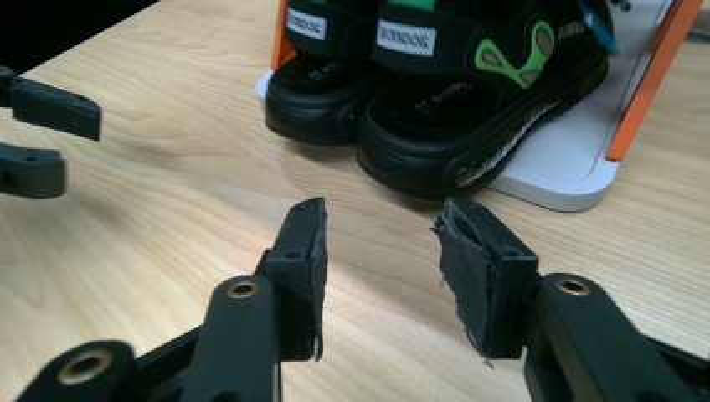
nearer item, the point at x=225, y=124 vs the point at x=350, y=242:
The point at x=350, y=242
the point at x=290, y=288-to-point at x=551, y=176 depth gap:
106 millimeters
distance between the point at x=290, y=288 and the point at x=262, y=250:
127 millimeters
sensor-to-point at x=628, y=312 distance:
144 millimeters
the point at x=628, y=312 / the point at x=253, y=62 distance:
315 millimeters
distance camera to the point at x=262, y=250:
193 millimeters
